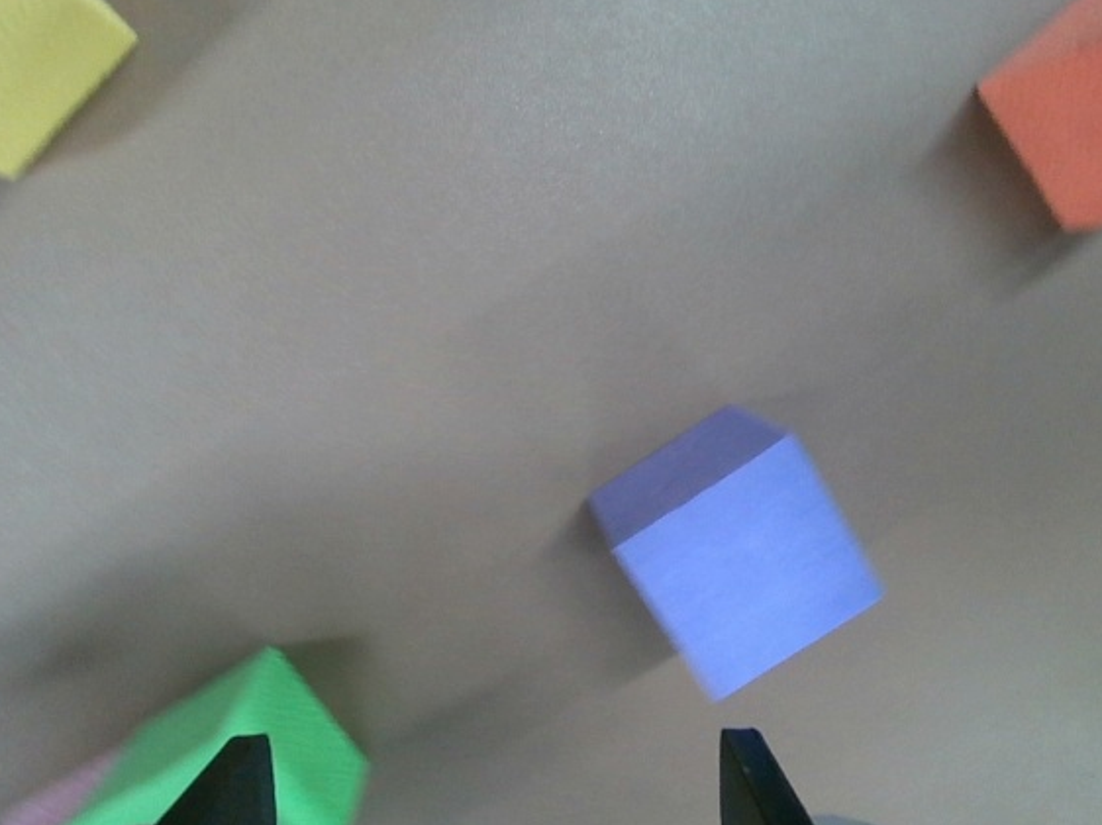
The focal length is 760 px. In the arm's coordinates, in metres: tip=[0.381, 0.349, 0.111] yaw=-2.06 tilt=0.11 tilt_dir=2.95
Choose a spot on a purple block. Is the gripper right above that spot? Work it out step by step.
Purple block: at (728, 532)
Going straight down, the gripper lands at: (503, 562)
Error right in the image: about 0.066 m
Error up in the image: about 0.027 m
Image right, in the arm's axes = (cos(yaw), sin(yaw)) = (cos(-2.06), sin(-2.06)) = (-0.470, -0.883)
Image up, in the arm's axes = (-sin(yaw), cos(yaw)) = (0.883, -0.470)
Move = error right * image right + error up * image up = 0.066 * (-0.470, -0.883) + 0.027 * (0.883, -0.470) = (-0.007, -0.071) m
New position = tip + move = (0.381, 0.349) + (-0.007, -0.071) = (0.374, 0.278) m
Distance to move = sqrt((-0.007)^2 + (-0.071)^2) = 0.071 m
Lined up (within 0.02 m)? 0.071 >= 0.02, so no
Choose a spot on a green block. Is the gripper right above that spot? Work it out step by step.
Green block: at (261, 694)
Going straight down, the gripper lands at: (503, 562)
Error right in the image: about -0.081 m
Error up in the image: about -0.034 m
Image right, in the arm's axes = (cos(yaw), sin(yaw)) = (cos(-2.06), sin(-2.06)) = (-0.470, -0.883)
Image up, in the arm's axes = (-sin(yaw), cos(yaw)) = (0.883, -0.470)
Move = error right * image right + error up * image up = -0.081 * (-0.470, -0.883) + (-0.034) * (0.883, -0.470) = (0.008, 0.088) m
New position = tip + move = (0.381, 0.349) + (0.008, 0.088) = (0.389, 0.437) m
Distance to move = sqrt(0.008^2 + 0.088^2) = 0.088 m
Lined up (within 0.02 m)? 0.088 >= 0.02, so no
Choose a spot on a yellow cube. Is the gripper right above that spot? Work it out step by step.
Yellow cube: at (8, 63)
Going straight down, the gripper lands at: (503, 562)
Error right in the image: about -0.124 m
Error up in the image: about 0.156 m
Image right, in the arm's axes = (cos(yaw), sin(yaw)) = (cos(-2.06), sin(-2.06)) = (-0.470, -0.883)
Image up, in the arm's axes = (-sin(yaw), cos(yaw)) = (0.883, -0.470)
Move = error right * image right + error up * image up = -0.124 * (-0.470, -0.883) + 0.156 * (0.883, -0.470) = (0.196, 0.036) m
New position = tip + move = (0.381, 0.349) + (0.196, 0.036) = (0.577, 0.385) m
Distance to move = sqrt(0.196^2 + 0.036^2) = 0.199 m
Lined up (within 0.02 m)? 0.199 >= 0.02, so no
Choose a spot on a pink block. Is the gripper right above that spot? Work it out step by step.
Pink block: at (1077, 100)
Going straight down, the gripper lands at: (503, 562)
Error right in the image: about 0.168 m
Error up in the image: about 0.146 m
Image right, in the arm's axes = (cos(yaw), sin(yaw)) = (cos(-2.06), sin(-2.06)) = (-0.470, -0.883)
Image up, in the arm's axes = (-sin(yaw), cos(yaw)) = (0.883, -0.470)
Move = error right * image right + error up * image up = 0.168 * (-0.470, -0.883) + 0.146 * (0.883, -0.470) = (0.050, -0.217) m
New position = tip + move = (0.381, 0.349) + (0.050, -0.217) = (0.431, 0.132) m
Distance to move = sqrt(0.050^2 + (-0.217)^2) = 0.223 m
Lined up (within 0.02 m)? 0.223 >= 0.02, so no
